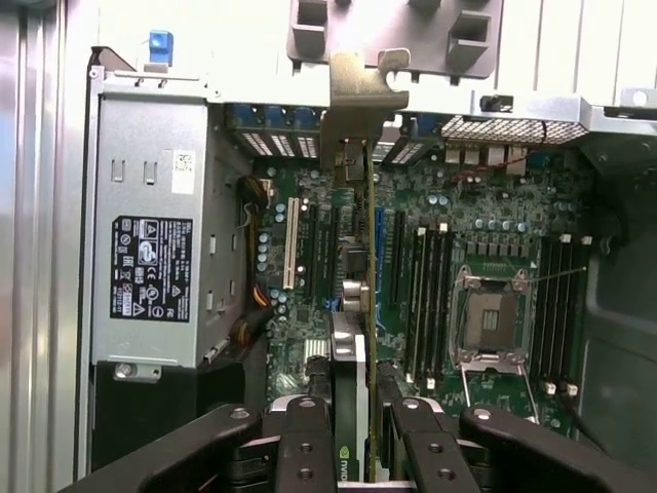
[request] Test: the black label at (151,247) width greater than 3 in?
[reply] No.
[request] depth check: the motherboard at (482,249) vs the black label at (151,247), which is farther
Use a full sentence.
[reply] Comparing how far the motherboard at (482,249) and the black label at (151,247) are from the camera, the farther is the motherboard.
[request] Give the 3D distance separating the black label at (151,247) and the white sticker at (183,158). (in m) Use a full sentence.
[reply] From the black label at (151,247) to the white sticker at (183,158) it is 0.058 m.
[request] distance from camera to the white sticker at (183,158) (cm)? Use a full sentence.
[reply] In this image, the depth of the white sticker at (183,158) is roughly 24.7 cm.
